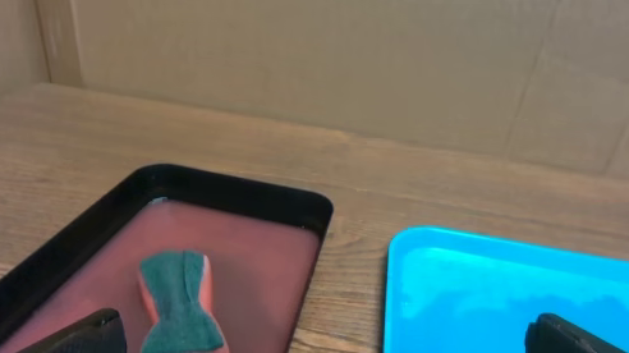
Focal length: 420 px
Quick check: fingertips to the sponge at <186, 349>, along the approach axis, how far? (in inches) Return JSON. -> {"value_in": 4.1}
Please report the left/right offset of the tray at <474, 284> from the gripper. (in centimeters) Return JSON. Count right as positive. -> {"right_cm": 12.7}
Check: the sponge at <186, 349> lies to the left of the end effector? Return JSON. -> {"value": true}
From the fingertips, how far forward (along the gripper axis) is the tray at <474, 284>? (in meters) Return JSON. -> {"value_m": 0.213}
